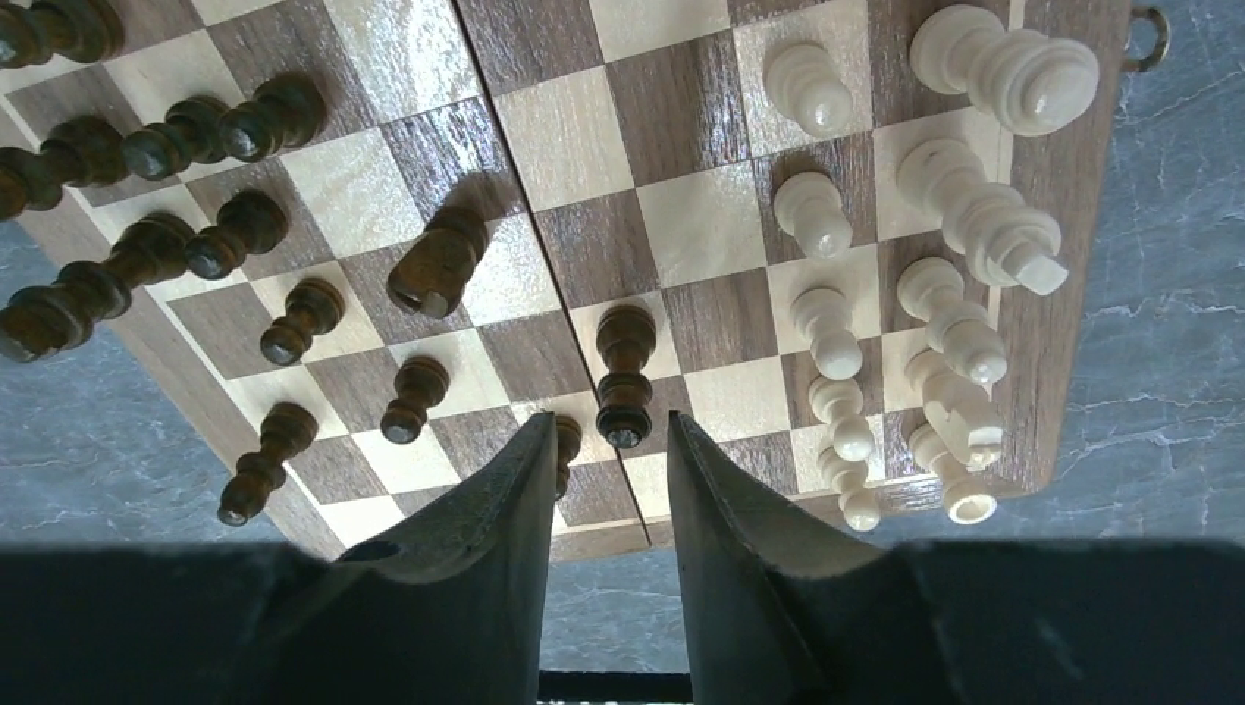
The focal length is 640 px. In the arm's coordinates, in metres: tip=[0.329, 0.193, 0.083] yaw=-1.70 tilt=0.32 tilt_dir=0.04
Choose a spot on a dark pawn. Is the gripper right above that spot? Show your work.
Dark pawn: pixel (287, 429)
Spot straight below the gripper: (611, 426)
Gap right in the image ≈ -0.109 m
Gap up in the image ≈ -0.036 m
Image right, in the arm's axes = (cos(yaw), sin(yaw)) = (cos(-1.70), sin(-1.70)) = (-0.129, -0.992)
Image up, in the arm's axes = (-sin(yaw), cos(yaw)) = (0.992, -0.129)
Move = gap right · image right + gap up · image up = -0.109 · (-0.129, -0.992) + (-0.036) · (0.992, -0.129) = (-0.022, 0.113) m
New position = tip + move = (0.329, 0.193) + (-0.022, 0.113) = (0.307, 0.306) m
Distance to move = √((-0.022)² + 0.113²) = 0.115 m
Lined up (within 0.02 m)? 0.115 ≥ 0.02, so no
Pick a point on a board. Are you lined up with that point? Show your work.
Board: pixel (573, 116)
Spot straight below the gripper: (611, 426)
Gap right in the image ≈ -0.011 m
Gap up in the image ≈ 0.061 m
Image right, in the arm's axes = (cos(yaw), sin(yaw)) = (cos(-1.70), sin(-1.70)) = (-0.129, -0.992)
Image up, in the arm's axes = (-sin(yaw), cos(yaw)) = (0.992, -0.129)
Move = gap right · image right + gap up · image up = -0.011 · (-0.129, -0.992) + 0.061 · (0.992, -0.129) = (0.062, 0.003) m
New position = tip + move = (0.329, 0.193) + (0.062, 0.003) = (0.391, 0.196) m
Distance to move = √(0.062² + 0.003²) = 0.062 m
Lined up (within 0.02 m)? 0.062 ≥ 0.02, so no
